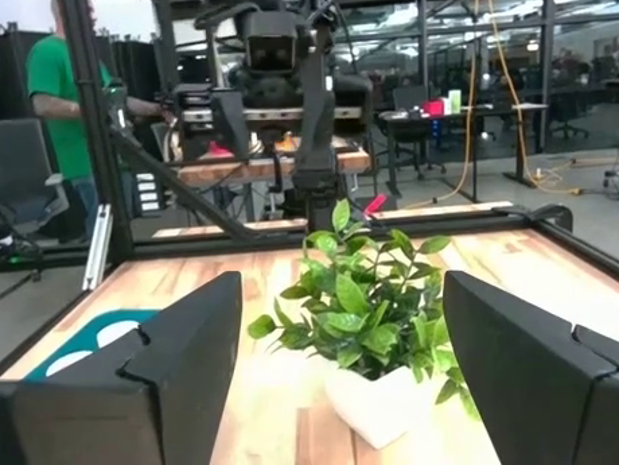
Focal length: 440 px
sideways alignment to the white pot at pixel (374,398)	3.6 cm to the right
side offset from the gripper to the plant	3.3 cm to the right
remaining end effector advance to the plant	16.5 cm
the white pot axial distance ahead of gripper	15.9 cm
the white pot vertical alignment error from the gripper's centerline, hand camera	17.7 cm down
Image up/down needed from the gripper axis for the plant	down
